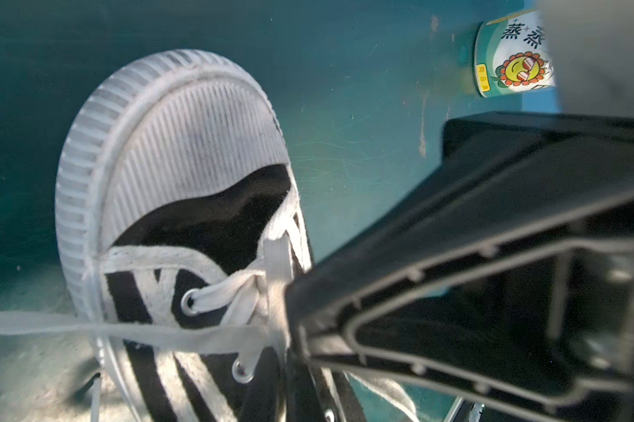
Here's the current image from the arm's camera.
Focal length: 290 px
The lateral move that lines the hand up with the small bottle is 9.5 inches right.
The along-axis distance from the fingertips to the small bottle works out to 10.2 inches.
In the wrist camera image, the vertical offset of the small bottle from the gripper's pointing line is 2.2 inches up.
